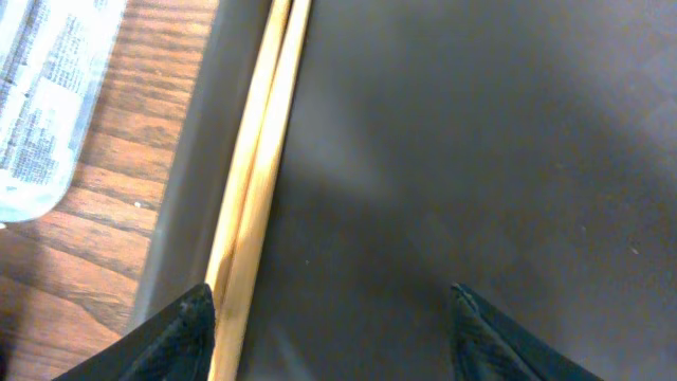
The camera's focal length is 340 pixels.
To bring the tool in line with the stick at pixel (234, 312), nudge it left.
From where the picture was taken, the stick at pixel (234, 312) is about 10.4 cm away.
